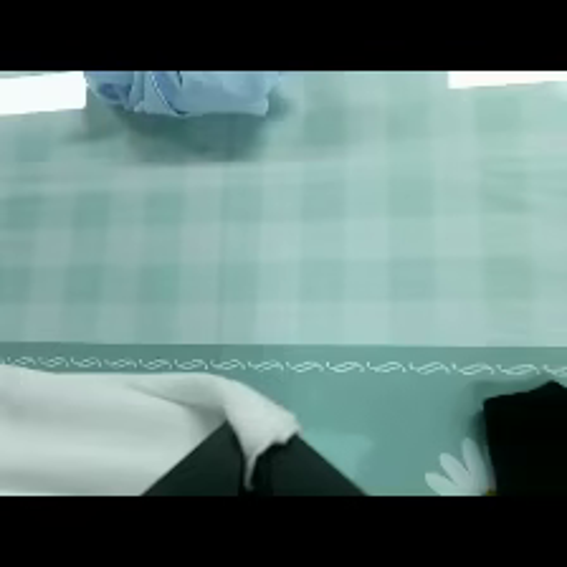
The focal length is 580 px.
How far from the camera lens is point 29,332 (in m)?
0.59

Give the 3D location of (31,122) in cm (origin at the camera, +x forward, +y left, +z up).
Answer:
(65.5, 24.1, 21.7)

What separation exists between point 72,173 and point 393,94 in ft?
1.14

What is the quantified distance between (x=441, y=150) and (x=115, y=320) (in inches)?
14.14

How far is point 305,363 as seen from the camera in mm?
531

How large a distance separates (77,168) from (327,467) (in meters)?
0.56

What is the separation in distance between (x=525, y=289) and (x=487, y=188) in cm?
10.3

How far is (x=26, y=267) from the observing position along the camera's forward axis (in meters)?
0.61

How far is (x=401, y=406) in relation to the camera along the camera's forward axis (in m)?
0.51

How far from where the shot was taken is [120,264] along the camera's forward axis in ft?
1.94

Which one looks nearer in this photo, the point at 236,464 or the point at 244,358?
the point at 236,464

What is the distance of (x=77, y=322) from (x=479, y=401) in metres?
0.39

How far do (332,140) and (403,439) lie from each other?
11.80 inches

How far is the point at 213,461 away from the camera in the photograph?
0.491ft

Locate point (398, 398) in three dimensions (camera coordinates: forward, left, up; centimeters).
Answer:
(50.7, -13.3, -7.3)

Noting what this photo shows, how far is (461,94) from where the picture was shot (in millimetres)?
573

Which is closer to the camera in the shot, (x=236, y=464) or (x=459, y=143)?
(x=236, y=464)

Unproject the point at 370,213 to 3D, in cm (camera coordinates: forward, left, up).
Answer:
(55.7, -12.0, 9.7)

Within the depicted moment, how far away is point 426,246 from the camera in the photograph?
1.767 ft

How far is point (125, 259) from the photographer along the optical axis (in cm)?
59.2
